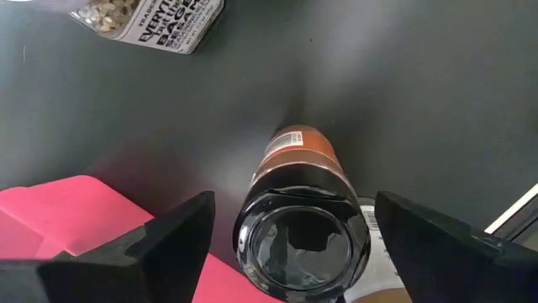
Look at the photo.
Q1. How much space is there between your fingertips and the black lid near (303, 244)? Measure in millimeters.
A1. roughly 27 mm

